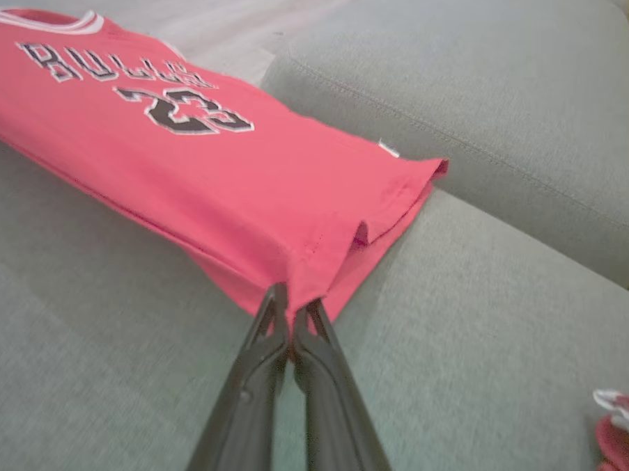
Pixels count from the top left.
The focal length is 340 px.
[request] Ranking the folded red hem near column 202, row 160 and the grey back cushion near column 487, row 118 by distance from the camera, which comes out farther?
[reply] the grey back cushion
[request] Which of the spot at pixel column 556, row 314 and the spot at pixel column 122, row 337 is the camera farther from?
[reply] the spot at pixel column 556, row 314
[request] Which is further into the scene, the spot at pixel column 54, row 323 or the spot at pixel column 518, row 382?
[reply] the spot at pixel column 518, row 382
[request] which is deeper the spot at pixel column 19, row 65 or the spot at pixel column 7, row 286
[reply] the spot at pixel column 19, row 65
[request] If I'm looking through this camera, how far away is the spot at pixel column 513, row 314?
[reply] around 0.221 m
